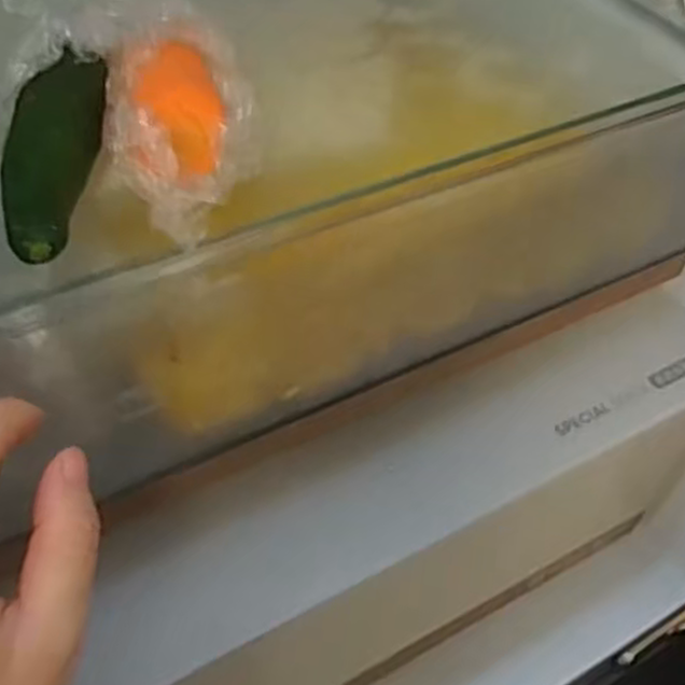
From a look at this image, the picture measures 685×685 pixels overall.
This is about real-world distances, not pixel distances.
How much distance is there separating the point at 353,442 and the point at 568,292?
13.9 cm

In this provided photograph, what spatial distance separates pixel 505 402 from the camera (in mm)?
457

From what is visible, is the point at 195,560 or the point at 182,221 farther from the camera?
the point at 195,560

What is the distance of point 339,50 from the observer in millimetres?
370

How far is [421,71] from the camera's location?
0.37 m

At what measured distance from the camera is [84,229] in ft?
0.99

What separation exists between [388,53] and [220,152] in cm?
12.9

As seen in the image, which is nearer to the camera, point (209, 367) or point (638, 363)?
point (209, 367)

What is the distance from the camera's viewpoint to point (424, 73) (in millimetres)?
366

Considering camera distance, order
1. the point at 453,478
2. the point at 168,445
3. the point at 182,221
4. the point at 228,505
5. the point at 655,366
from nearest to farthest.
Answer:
1. the point at 182,221
2. the point at 168,445
3. the point at 228,505
4. the point at 453,478
5. the point at 655,366

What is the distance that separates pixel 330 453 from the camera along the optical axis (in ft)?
1.38

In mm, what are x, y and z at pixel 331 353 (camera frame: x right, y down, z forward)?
(-5, 4, 351)

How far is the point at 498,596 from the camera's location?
568 mm

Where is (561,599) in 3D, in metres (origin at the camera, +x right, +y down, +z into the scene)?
(0.158, 0.183, 0.606)

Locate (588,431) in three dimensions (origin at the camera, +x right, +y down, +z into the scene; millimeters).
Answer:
(136, 48, 457)

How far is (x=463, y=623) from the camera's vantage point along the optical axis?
571 millimetres

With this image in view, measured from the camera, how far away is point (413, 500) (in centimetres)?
43.6

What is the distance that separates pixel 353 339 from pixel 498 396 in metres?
0.14

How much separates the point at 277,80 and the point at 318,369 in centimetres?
12.7

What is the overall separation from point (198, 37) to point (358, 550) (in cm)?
26.3

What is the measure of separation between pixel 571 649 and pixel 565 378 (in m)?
0.25

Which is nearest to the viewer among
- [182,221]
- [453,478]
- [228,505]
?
[182,221]
